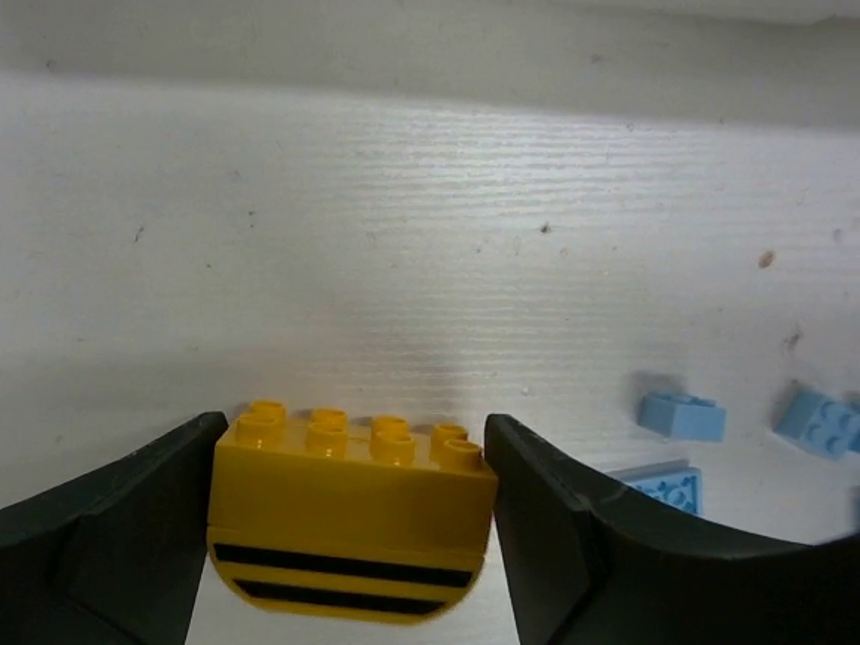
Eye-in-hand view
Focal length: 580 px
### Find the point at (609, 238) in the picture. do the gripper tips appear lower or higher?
lower

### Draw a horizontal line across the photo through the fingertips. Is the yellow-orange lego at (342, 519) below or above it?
below

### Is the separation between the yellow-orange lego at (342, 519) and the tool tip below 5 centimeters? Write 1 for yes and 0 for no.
1

